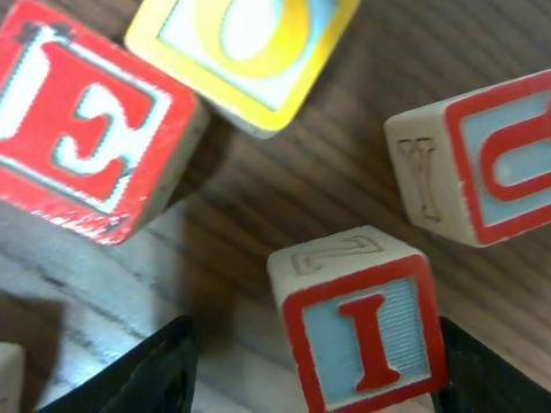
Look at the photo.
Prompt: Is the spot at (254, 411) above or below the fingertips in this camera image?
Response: In the camera image, the spot at (254, 411) is below the fingertips.

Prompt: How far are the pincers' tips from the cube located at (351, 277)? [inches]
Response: Around 1.3 in to the cube located at (351, 277).

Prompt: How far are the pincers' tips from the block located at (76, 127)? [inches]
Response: Around 2.7 in to the block located at (76, 127).

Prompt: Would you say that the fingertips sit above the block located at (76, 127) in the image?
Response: No.

